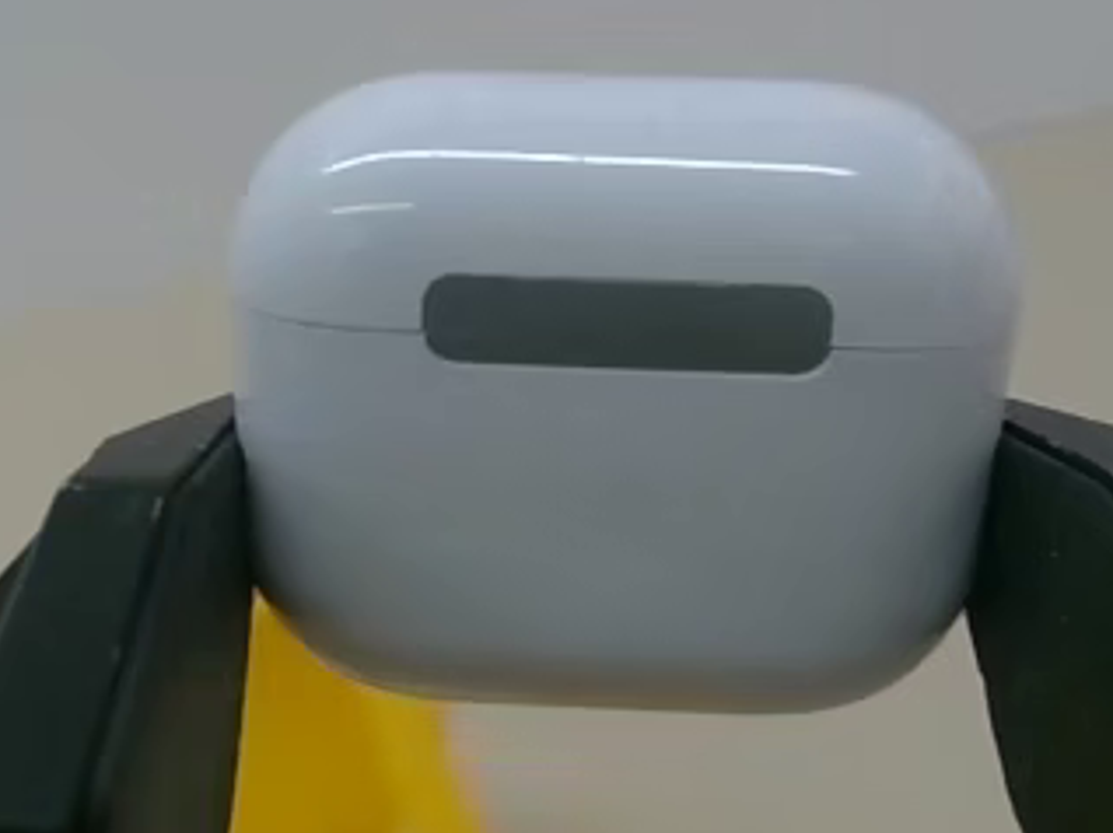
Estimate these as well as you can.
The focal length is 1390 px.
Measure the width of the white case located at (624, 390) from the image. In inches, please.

1.9

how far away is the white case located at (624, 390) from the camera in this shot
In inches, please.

3.3

